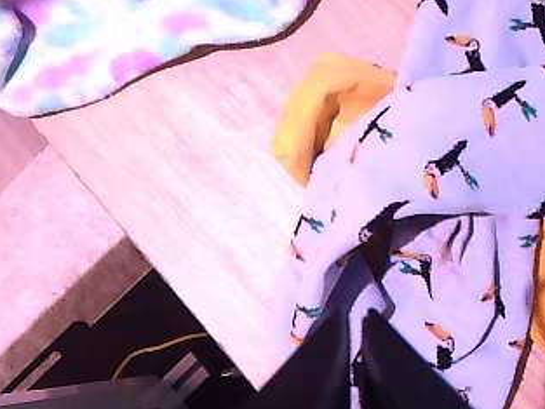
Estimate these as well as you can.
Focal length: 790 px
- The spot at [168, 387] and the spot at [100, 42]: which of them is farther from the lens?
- the spot at [168, 387]
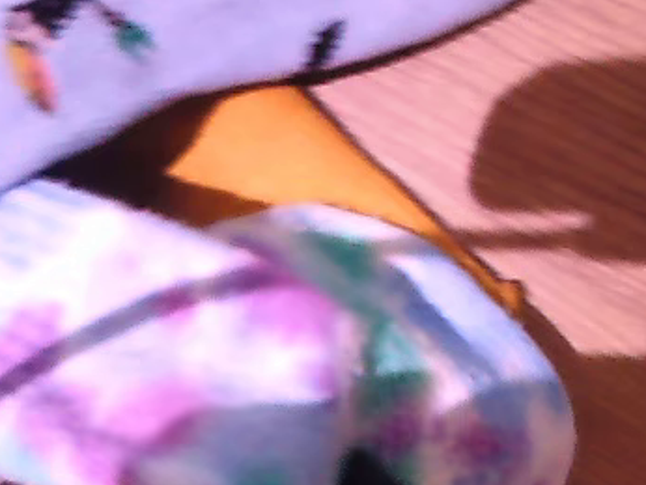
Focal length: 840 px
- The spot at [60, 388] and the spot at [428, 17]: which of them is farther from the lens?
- the spot at [428, 17]
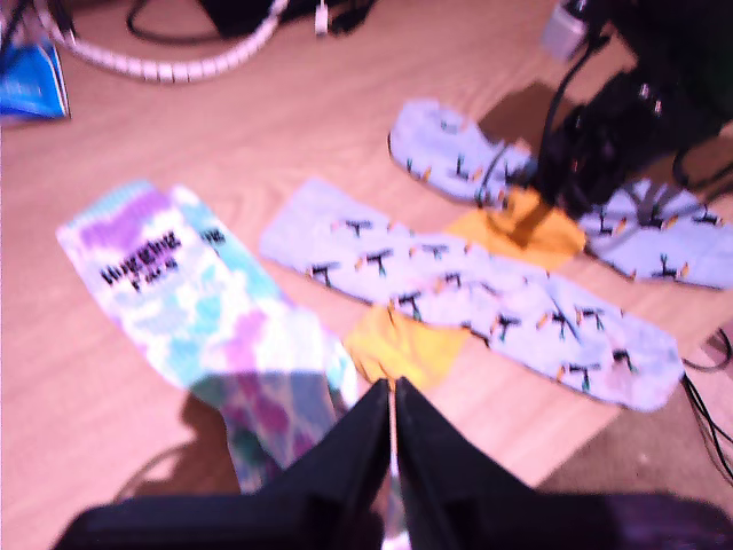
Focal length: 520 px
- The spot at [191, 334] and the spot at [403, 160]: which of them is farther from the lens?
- the spot at [403, 160]
